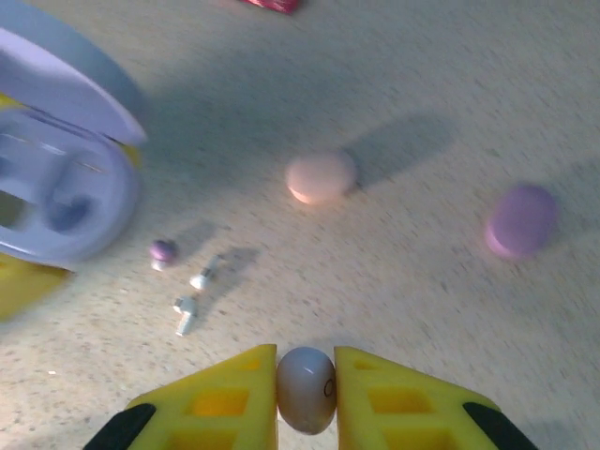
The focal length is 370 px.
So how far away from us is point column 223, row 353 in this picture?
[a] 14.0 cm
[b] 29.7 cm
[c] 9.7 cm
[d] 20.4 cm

[b] 29.7 cm

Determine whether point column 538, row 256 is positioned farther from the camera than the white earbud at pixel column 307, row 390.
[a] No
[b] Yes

[b] Yes

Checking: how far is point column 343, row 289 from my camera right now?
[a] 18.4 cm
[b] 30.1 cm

[b] 30.1 cm

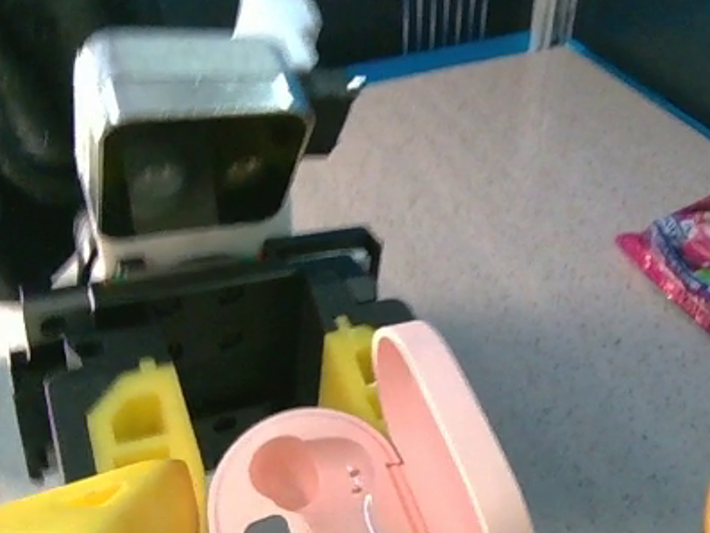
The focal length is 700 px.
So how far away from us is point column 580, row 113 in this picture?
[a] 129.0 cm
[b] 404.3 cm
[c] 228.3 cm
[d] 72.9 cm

[d] 72.9 cm

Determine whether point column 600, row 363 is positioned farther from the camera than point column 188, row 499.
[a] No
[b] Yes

[b] Yes

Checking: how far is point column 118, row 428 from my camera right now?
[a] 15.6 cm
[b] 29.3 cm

[a] 15.6 cm

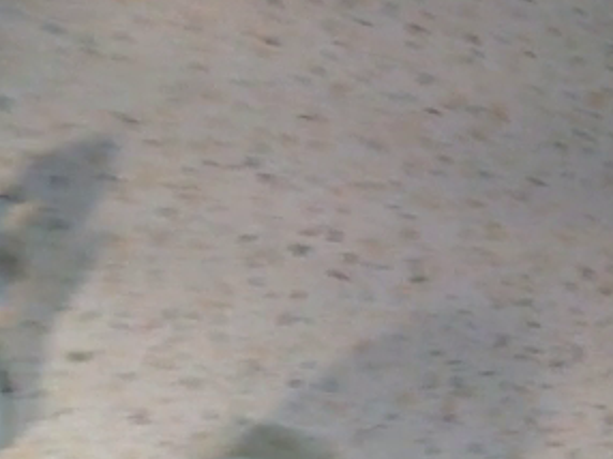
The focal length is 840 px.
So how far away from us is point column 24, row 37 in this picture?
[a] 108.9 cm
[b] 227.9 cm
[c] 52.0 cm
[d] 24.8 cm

[d] 24.8 cm

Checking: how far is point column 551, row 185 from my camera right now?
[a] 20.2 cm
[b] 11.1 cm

[a] 20.2 cm

